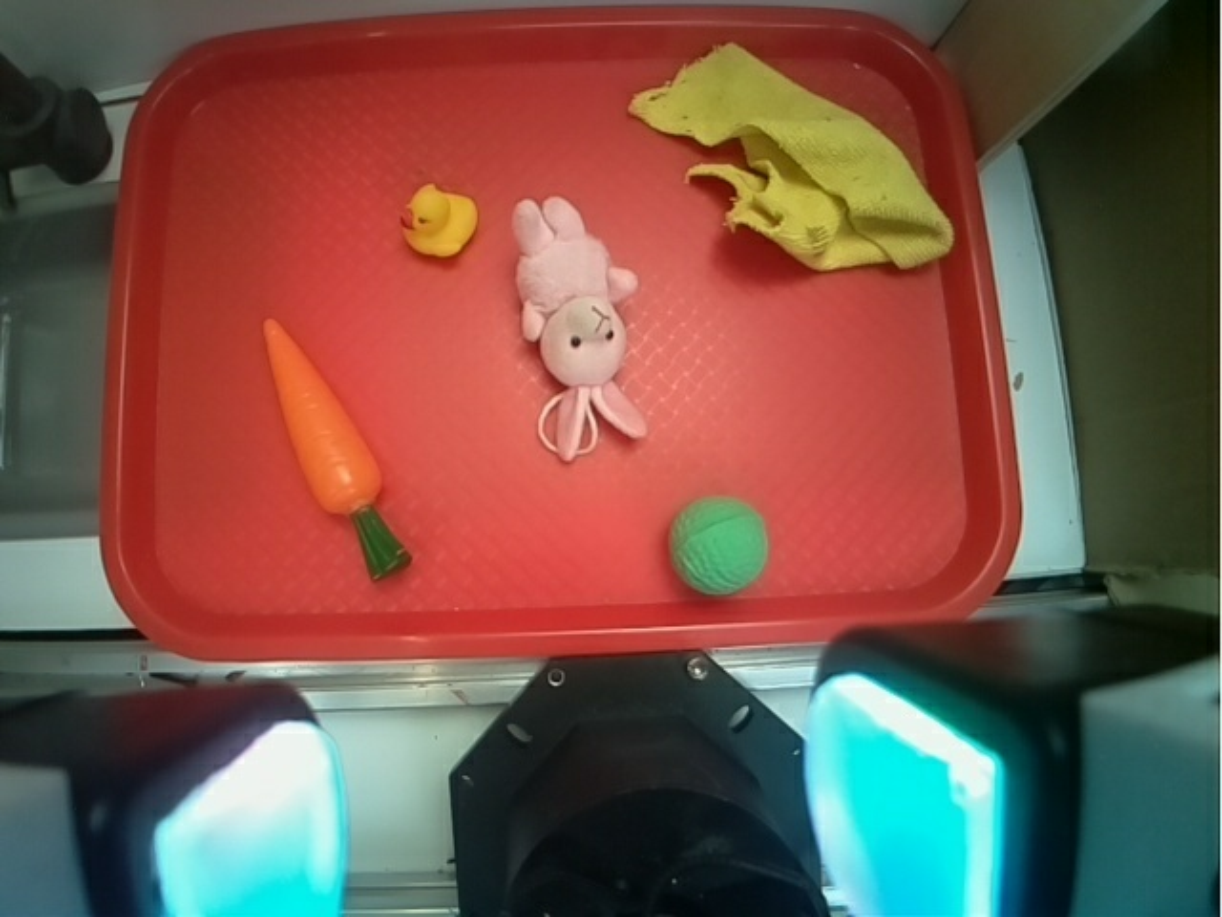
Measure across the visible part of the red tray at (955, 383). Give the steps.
Real size ≈ 40.1 cm
Opposite edges: (108, 349), (997, 315)
Size in pixels = √((997 - 108)² + (349 - 315)²) = 890 px
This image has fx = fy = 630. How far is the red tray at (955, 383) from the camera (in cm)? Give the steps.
Distance from the camera = focal length · real size / size in pixels = 630 · 40.1 / 890 = 28.4 cm
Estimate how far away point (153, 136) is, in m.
0.28
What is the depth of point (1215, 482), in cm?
22.4
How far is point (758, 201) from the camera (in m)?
0.26
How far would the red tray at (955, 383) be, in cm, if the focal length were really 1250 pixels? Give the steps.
Distance from the camera = focal length · real size / size in pixels = 1250 · 40.1 / 890 = 56.3 cm
